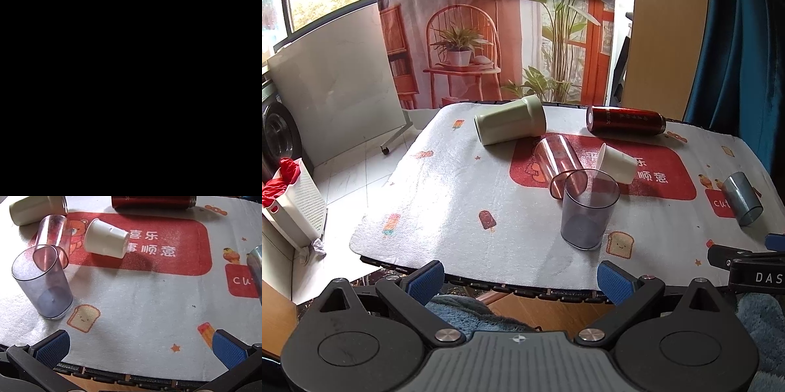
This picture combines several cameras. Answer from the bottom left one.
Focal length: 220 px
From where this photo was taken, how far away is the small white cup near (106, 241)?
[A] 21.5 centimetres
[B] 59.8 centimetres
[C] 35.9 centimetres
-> [C]
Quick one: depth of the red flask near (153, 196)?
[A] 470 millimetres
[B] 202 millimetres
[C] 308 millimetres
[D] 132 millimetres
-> [A]
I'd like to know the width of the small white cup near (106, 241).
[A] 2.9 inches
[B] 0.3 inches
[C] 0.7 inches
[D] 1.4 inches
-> [A]
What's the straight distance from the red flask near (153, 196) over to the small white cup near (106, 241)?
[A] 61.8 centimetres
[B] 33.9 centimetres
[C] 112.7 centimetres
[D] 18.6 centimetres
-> [D]
